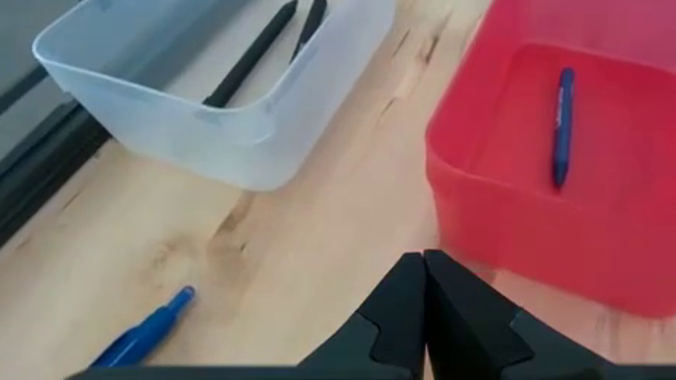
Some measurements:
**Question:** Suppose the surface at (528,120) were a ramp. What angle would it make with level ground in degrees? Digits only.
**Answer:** 0

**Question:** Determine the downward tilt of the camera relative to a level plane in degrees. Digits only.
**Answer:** 53

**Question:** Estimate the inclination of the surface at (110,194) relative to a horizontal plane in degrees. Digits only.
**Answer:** 0

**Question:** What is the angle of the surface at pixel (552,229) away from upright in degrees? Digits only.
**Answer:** 4

